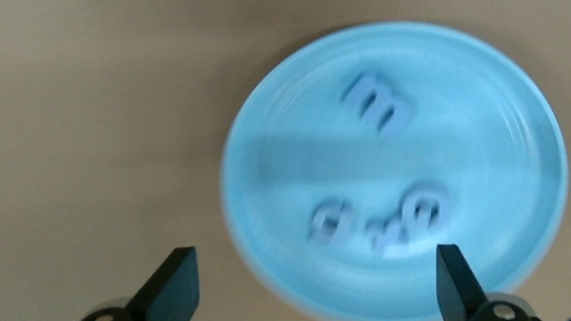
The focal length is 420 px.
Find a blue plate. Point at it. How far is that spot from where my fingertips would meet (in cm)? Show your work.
Where the fingertips would meet: at (316, 254), depth ≈ 16.4 cm
Blue plate: at (396, 140), depth ≈ 25.3 cm
Ahead = object depth - fingertip depth = 25.3 - 16.4 = 8.9 cm
Right of the fingertips ≈ 4.2 cm
Down from the fingertips ≈ -3.6 cm
Distance = sqrt(ahead^2 + right^2 + down^2) = sqrt(8.9^2 + 4.2^2 + (-3.6)^2) = 10.5 cm
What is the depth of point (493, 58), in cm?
21.9
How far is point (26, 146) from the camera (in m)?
0.267
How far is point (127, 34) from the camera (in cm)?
24.2
